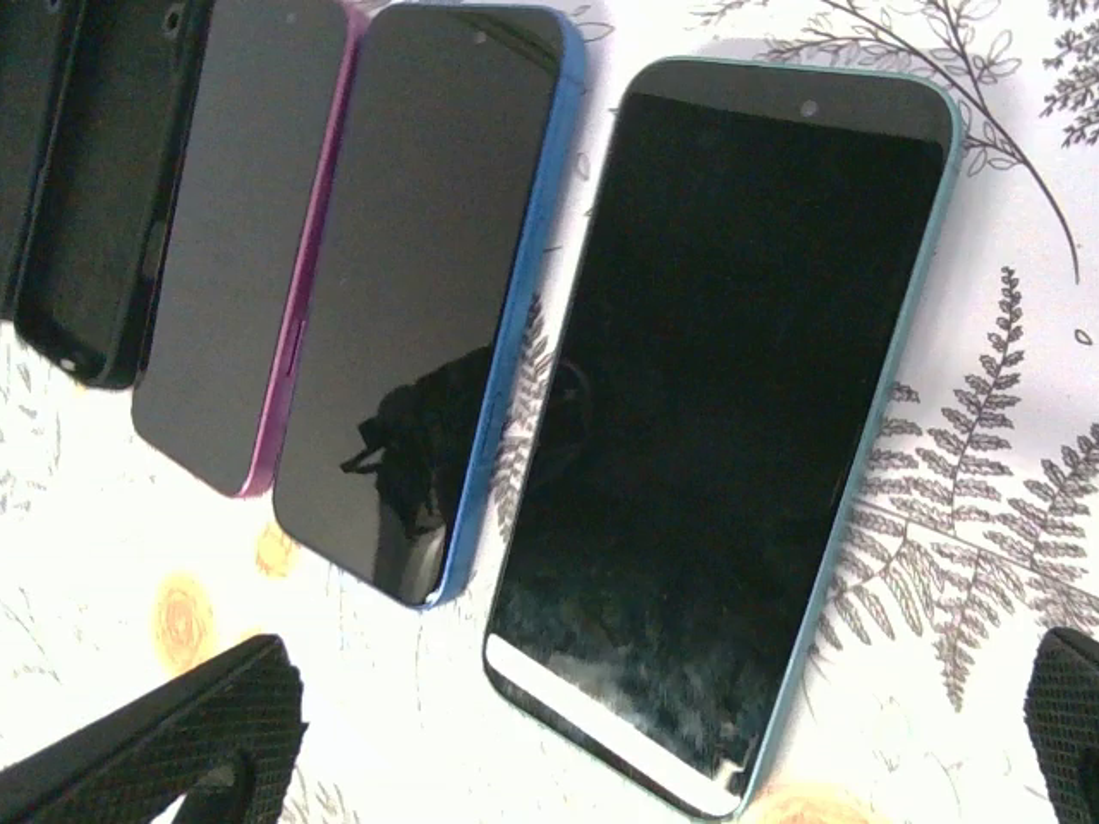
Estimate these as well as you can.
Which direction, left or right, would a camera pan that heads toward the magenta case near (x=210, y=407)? Left.
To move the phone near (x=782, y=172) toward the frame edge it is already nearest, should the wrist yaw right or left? Left.
